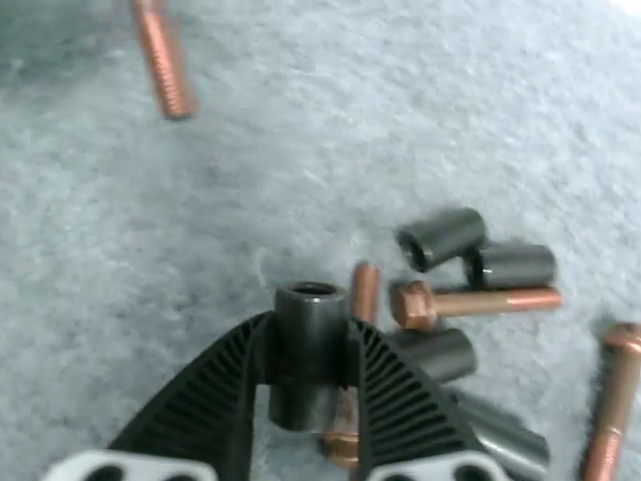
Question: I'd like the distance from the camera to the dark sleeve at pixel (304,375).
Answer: Its depth is about 11.4 centimeters.

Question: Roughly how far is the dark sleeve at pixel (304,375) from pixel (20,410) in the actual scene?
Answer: Around 9.1 centimeters, point to point.

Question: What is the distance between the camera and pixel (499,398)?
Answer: It's about 16.6 centimeters away.

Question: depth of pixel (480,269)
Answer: I'd estimate 18.0 centimeters.

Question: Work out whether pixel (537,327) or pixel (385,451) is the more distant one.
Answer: Pixel (537,327) is farther.

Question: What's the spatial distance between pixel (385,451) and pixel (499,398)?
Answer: My estimate is 10.3 centimeters.

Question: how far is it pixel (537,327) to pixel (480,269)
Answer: About 3.5 centimeters apart.

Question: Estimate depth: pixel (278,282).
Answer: I'd estimate 17.2 centimeters.

